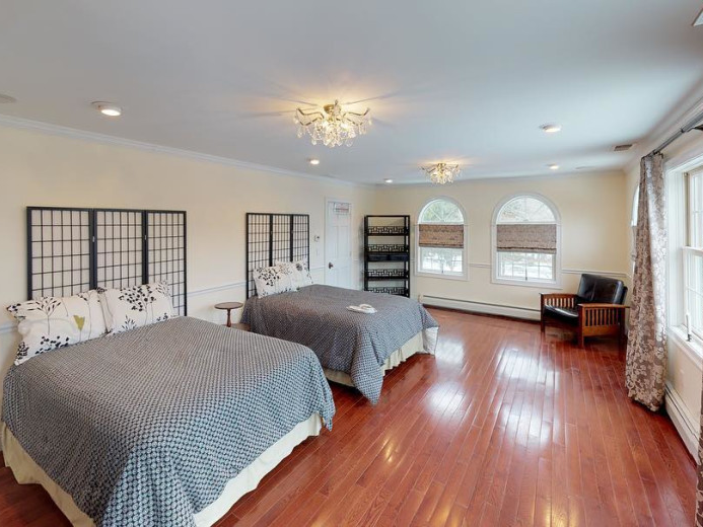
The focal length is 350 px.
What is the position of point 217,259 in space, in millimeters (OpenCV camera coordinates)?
(-1622, -43, 4234)

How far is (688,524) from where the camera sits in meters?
1.96

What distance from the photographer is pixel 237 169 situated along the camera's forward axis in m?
4.42

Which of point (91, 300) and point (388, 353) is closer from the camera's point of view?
point (91, 300)

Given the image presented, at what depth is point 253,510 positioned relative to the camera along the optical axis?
6.71 feet

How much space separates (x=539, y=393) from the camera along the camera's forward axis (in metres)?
3.47

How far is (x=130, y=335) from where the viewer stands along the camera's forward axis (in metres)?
2.82

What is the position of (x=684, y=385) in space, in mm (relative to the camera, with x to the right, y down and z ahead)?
(2618, 963, 2843)

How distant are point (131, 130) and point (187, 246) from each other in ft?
4.34

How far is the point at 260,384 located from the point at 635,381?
335 centimetres

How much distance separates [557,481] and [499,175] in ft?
15.2

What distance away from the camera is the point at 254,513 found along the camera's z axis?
2.03 metres

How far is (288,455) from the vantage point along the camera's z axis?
251cm

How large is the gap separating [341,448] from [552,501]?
4.46 feet

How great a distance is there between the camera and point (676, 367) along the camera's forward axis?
3.03 meters

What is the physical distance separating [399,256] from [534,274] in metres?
2.37

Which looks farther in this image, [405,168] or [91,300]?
[405,168]

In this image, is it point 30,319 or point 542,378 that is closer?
point 30,319

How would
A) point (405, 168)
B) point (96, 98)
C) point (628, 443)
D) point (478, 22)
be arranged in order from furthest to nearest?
point (405, 168) → point (628, 443) → point (96, 98) → point (478, 22)

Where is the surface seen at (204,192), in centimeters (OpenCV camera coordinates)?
(-170, -83, 404)

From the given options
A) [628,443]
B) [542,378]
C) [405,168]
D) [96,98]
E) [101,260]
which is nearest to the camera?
[96,98]

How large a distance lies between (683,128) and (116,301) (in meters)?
4.44

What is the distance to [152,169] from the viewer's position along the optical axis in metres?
3.53
